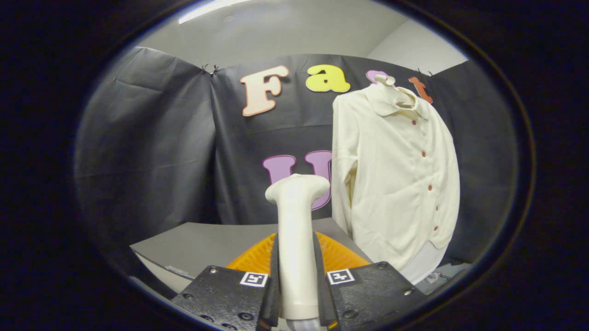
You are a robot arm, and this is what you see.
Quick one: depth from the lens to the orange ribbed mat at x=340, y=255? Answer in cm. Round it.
9
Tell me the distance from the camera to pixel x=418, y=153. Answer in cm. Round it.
30
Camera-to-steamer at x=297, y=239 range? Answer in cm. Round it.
12
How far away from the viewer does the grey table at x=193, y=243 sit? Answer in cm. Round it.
26
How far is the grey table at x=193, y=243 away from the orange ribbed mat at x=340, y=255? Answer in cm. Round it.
35
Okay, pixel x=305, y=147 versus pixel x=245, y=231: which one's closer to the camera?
pixel x=245, y=231
